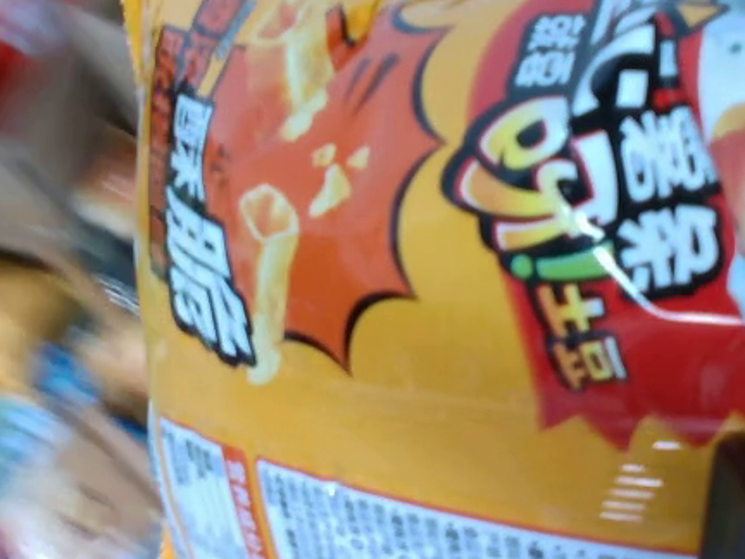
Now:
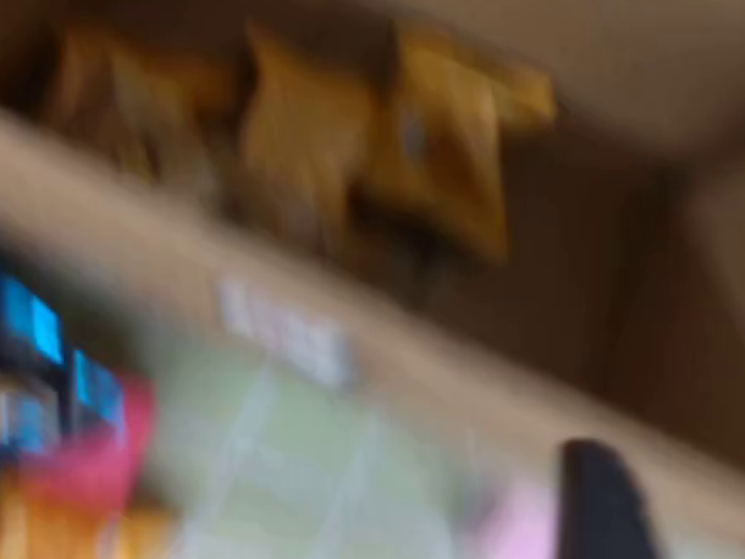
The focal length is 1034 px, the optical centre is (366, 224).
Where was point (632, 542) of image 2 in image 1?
on the gripper
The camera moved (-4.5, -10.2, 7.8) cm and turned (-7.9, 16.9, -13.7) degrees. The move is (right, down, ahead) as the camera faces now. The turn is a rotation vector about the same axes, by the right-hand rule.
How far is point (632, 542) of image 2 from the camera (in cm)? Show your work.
In image 1: it moves with the camera, so can't triangulate
Depth ≈ 9.1 cm
